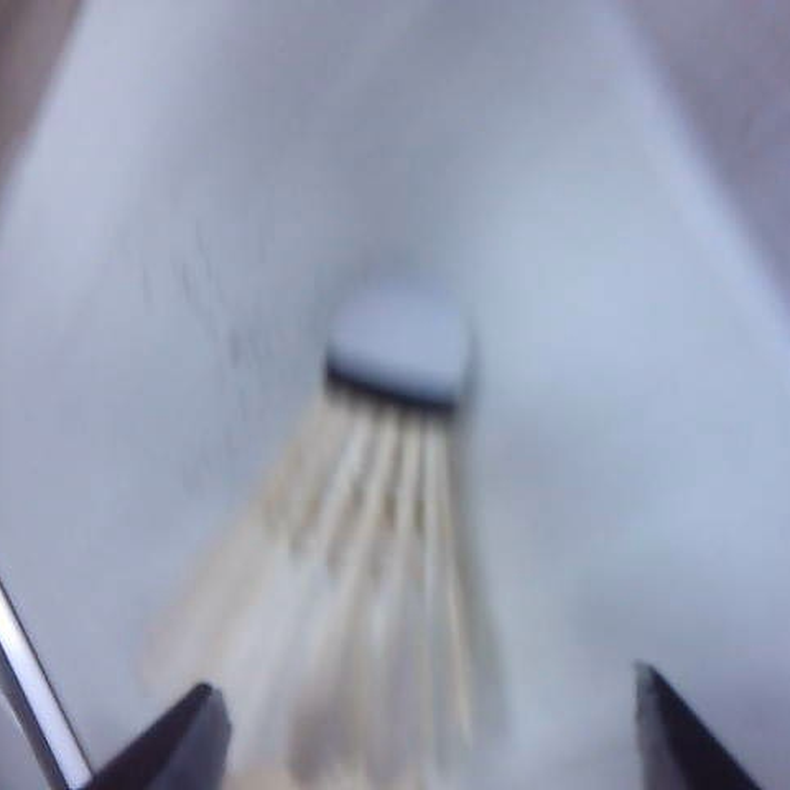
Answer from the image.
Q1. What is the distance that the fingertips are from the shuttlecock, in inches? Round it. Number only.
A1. 4

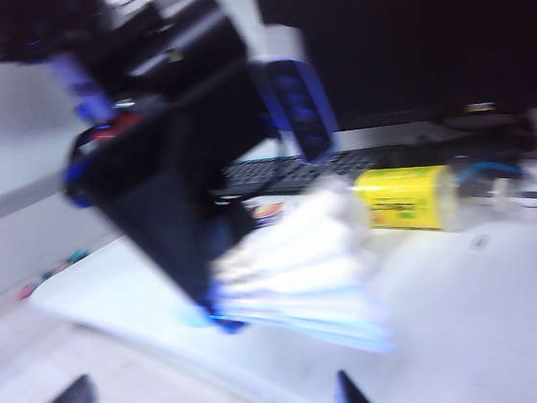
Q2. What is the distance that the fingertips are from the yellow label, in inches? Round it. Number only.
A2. 15

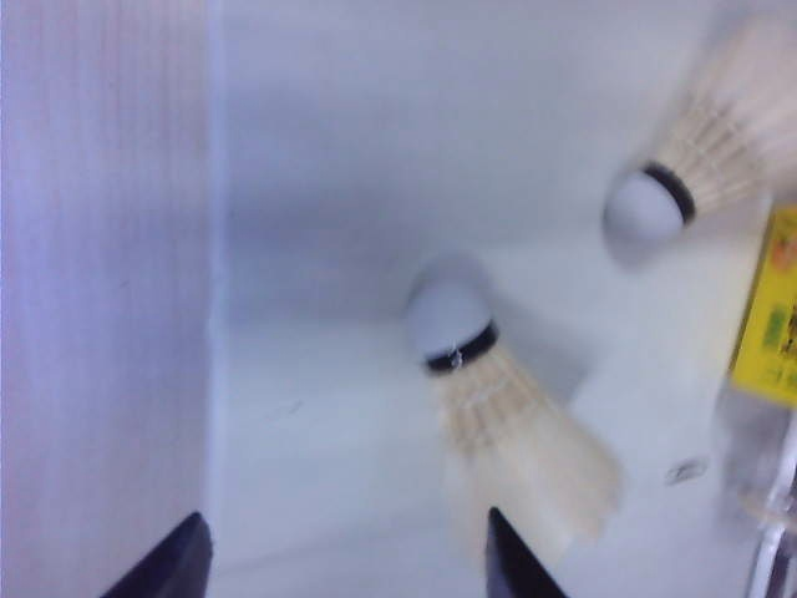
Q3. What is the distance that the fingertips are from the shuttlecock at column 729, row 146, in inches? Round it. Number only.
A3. 7

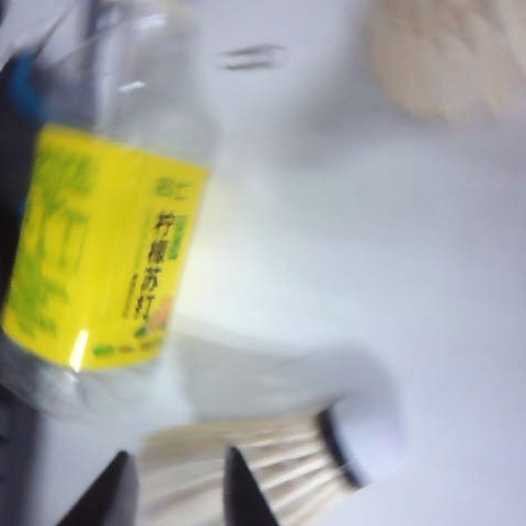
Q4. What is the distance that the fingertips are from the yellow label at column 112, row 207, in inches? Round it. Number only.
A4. 4

